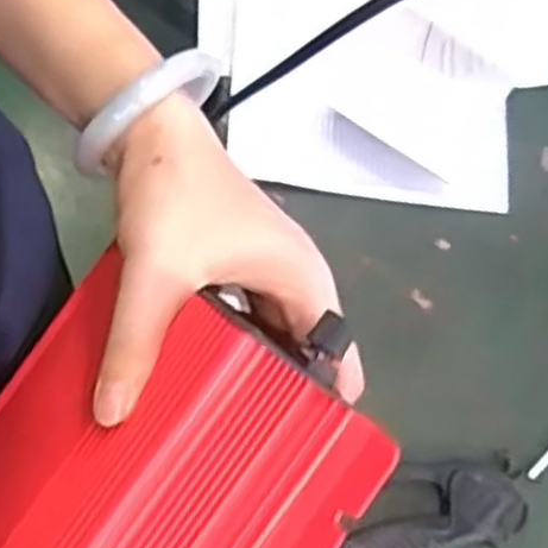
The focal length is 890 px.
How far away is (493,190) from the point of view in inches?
26.82

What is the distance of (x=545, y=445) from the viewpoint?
2.099ft

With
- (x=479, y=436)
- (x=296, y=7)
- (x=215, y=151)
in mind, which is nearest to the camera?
(x=215, y=151)

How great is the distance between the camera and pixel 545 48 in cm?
69.8

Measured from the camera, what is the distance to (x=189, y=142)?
1.118 ft

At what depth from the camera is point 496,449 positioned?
24.97 inches

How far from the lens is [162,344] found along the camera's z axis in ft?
1.035

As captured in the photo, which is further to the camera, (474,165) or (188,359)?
(474,165)

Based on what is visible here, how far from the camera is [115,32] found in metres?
0.350

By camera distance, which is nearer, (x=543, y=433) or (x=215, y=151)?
(x=215, y=151)

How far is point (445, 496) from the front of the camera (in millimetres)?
622

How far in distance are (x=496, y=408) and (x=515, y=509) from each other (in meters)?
0.064

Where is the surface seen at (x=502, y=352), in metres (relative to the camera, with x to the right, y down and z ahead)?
(0.157, 0.052, 0.657)

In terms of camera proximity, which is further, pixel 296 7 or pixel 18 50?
pixel 296 7

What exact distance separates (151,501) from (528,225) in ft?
1.489

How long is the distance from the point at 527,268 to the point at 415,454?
0.159m

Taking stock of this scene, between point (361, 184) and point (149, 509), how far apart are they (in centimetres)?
41.5

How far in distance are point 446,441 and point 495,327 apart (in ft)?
0.294

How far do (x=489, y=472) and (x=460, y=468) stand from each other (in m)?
0.018

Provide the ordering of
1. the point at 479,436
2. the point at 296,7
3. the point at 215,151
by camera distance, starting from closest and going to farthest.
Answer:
the point at 215,151
the point at 479,436
the point at 296,7

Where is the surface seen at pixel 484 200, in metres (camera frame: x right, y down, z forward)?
(0.154, -0.057, 0.681)

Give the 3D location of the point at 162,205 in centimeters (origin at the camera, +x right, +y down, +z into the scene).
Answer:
(-4.2, -2.6, 32.8)

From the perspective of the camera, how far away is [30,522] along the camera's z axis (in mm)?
322
